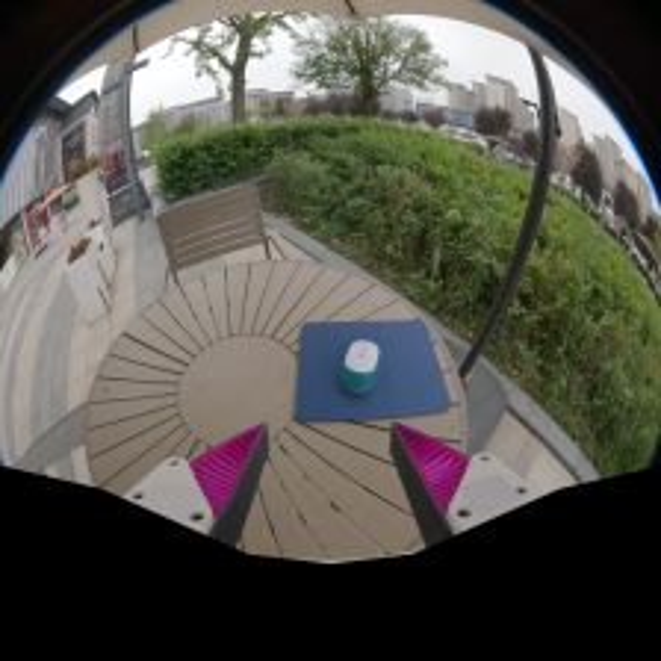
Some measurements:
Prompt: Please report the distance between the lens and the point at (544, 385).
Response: 104.3 centimeters

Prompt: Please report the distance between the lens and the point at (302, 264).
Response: 67.3 centimeters

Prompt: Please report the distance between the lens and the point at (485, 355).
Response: 133.7 centimeters

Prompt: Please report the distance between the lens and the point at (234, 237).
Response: 102.7 centimeters

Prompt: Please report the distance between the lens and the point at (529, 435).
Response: 100.6 centimeters

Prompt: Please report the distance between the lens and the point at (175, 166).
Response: 215.5 centimeters

